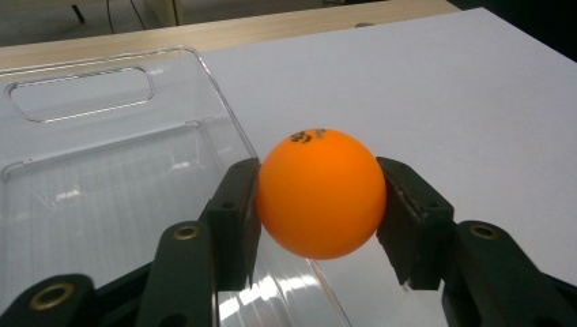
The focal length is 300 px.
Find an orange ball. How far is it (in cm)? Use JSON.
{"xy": [321, 192], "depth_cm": 6.8}
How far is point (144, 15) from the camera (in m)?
1.510
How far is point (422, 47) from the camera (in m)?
0.425
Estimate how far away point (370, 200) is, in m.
0.073
